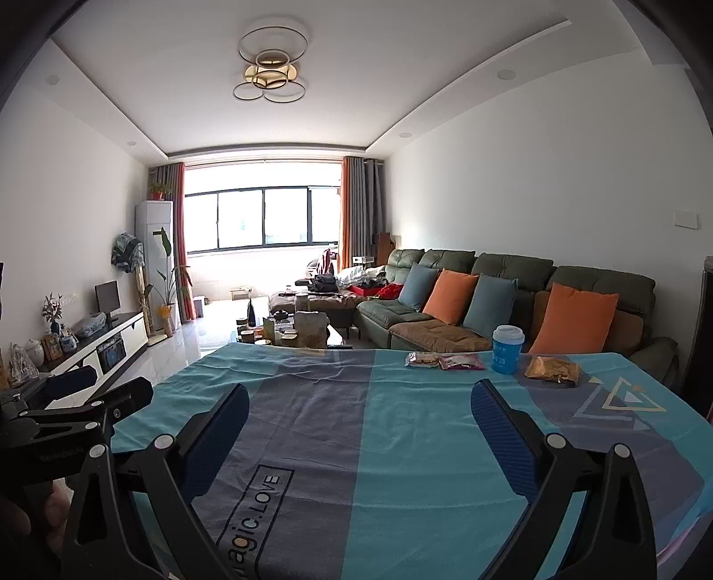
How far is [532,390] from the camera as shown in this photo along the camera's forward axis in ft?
1.174

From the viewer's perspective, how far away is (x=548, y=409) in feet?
0.989

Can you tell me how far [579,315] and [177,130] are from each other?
3783mm

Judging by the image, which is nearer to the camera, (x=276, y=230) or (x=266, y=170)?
(x=266, y=170)

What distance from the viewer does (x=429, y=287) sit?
223.9 cm

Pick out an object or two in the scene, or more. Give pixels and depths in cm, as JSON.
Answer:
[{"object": "packet", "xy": [553, 370], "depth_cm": 38.3}, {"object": "bench", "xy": [401, 446], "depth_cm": 27.2}, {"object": "cloth", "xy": [248, 509], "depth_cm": 17.7}, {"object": "wrappers", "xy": [444, 360], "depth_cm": 49.1}, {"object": "cup", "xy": [507, 349], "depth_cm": 41.8}]

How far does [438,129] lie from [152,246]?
146.36 inches

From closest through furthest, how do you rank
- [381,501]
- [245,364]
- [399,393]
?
[381,501] → [399,393] → [245,364]

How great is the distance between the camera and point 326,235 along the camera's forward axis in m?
5.278

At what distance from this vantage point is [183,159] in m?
2.825

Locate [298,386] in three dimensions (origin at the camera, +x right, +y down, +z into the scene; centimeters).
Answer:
(-9.5, 11.9, 40.7)

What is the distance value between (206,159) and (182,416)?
13.460ft

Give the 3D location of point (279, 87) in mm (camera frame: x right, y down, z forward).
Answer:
(-660, -1827, 1624)

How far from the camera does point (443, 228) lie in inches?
105.70

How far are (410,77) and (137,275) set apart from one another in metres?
3.529

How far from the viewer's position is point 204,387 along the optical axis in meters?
0.381

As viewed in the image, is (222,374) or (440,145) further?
(440,145)

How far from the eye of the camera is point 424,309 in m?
2.177
